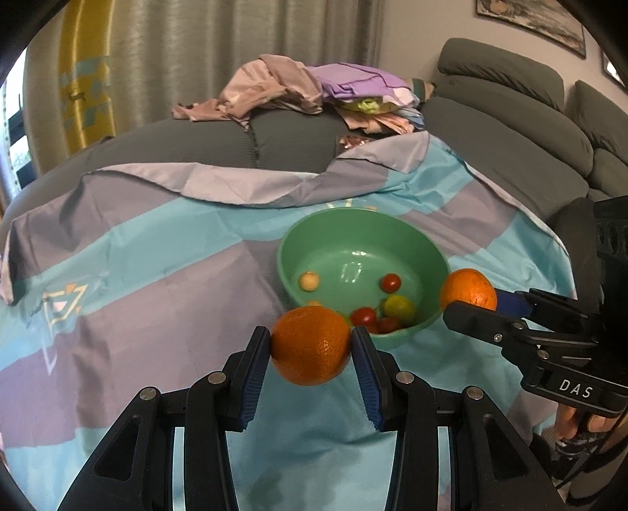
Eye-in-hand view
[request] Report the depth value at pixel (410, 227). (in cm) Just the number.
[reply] 31.5
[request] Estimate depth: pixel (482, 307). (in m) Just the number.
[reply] 0.115
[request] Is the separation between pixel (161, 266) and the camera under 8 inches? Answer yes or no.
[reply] no
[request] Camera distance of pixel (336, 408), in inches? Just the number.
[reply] 7.5
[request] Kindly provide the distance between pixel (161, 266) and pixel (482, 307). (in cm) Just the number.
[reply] 40.9
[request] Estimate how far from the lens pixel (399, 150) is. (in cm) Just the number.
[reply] 55.9
